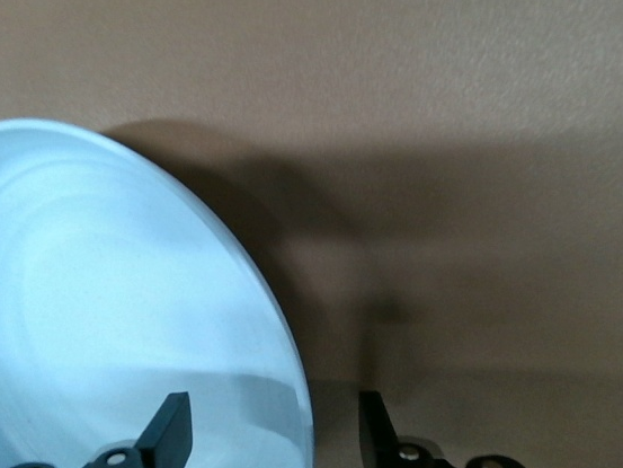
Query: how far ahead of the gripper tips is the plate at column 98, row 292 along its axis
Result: Approx. 2.7 centimetres.
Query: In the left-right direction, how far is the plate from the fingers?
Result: 7.6 centimetres left.
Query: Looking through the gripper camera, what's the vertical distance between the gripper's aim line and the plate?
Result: 4.0 centimetres up.
